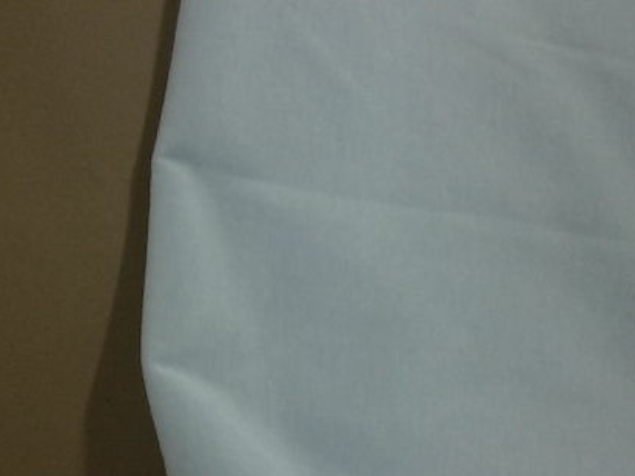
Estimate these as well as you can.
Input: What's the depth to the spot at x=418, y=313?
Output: Looks like 20.2 cm.
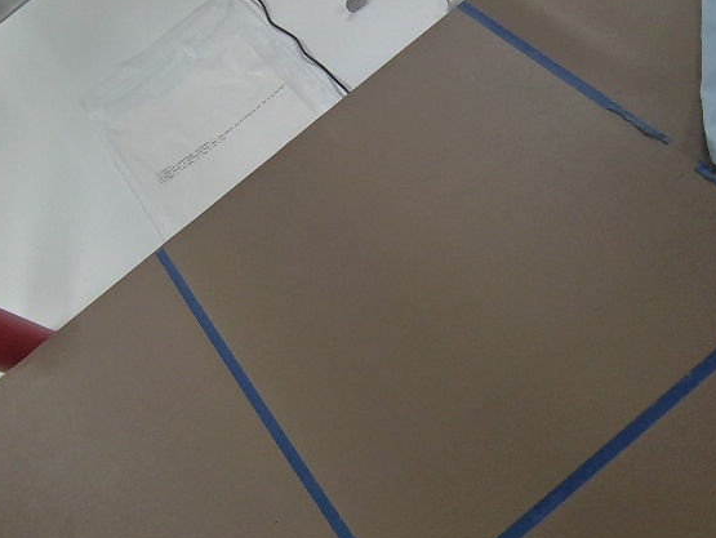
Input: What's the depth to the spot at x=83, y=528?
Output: Looks like 50.8 cm.
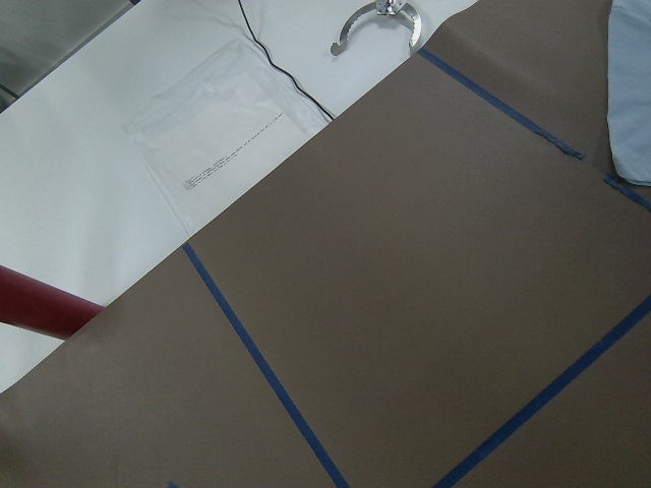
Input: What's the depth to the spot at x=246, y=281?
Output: Looks like 56.4 cm.
